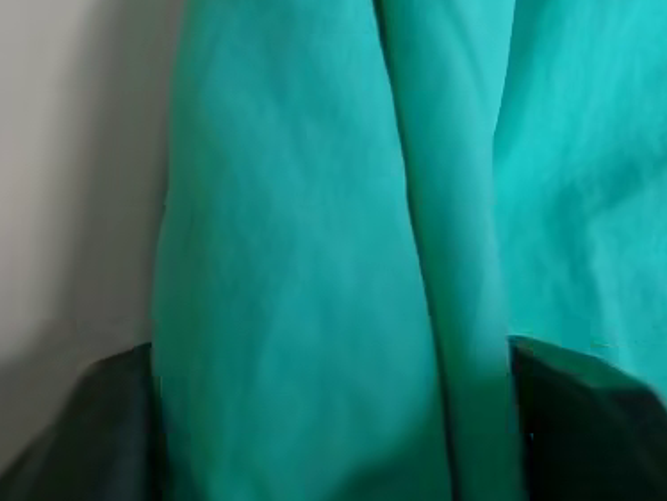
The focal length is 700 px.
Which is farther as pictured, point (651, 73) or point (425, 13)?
point (651, 73)

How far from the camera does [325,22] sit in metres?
0.08

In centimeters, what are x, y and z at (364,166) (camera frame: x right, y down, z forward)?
(0.3, -0.9, 7.9)

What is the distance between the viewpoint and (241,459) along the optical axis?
0.240 feet

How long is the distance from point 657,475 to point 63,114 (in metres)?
0.08

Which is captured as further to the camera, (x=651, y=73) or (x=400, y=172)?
(x=651, y=73)

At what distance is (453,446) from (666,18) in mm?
106

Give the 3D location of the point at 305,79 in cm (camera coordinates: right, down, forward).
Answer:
(-0.3, -1.9, 7.9)

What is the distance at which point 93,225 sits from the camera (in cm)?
9.1

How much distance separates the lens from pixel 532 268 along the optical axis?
0.12 metres

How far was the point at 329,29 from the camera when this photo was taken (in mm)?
81

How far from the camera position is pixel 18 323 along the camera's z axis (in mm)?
85

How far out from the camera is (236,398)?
0.241 ft

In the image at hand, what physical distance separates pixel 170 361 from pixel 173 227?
1.6cm

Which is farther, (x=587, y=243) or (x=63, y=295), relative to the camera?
(x=587, y=243)

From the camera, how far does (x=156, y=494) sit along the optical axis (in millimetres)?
74

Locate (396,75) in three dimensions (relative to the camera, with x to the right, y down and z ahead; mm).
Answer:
(7, -21, 84)

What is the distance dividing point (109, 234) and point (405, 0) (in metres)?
0.05

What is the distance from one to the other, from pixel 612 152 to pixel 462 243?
64mm

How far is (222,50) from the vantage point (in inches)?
3.17

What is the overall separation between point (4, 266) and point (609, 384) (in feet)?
0.24
